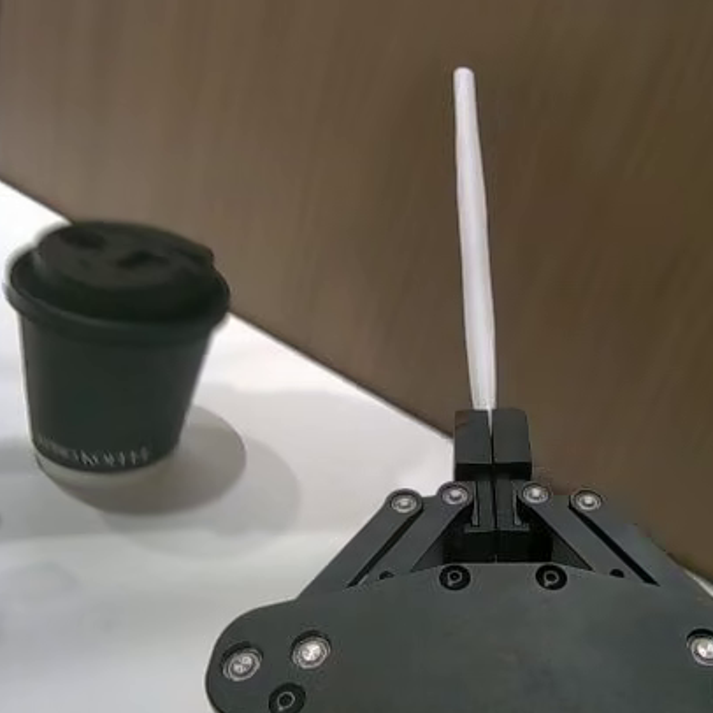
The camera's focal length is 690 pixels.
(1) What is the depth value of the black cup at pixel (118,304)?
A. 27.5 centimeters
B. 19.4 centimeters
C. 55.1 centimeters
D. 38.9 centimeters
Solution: A.
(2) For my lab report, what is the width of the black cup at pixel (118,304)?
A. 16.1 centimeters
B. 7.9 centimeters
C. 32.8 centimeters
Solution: B.
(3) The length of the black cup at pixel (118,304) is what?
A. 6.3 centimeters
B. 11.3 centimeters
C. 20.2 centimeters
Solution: B.
